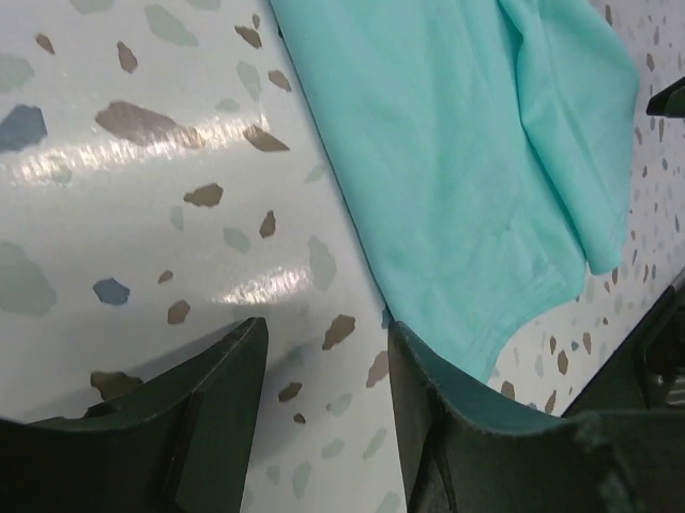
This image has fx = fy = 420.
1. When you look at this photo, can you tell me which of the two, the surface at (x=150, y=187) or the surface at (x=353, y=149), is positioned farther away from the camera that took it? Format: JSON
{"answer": "surface at (x=353, y=149)"}
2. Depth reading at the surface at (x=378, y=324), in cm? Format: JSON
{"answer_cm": 18.8}
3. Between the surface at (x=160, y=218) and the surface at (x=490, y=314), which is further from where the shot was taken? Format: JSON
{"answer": "surface at (x=490, y=314)"}
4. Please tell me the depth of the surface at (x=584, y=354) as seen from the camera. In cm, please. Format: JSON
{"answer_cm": 31.7}
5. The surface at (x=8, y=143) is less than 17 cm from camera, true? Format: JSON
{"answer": true}
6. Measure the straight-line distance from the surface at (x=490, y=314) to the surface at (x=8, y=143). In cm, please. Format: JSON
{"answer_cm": 20.5}
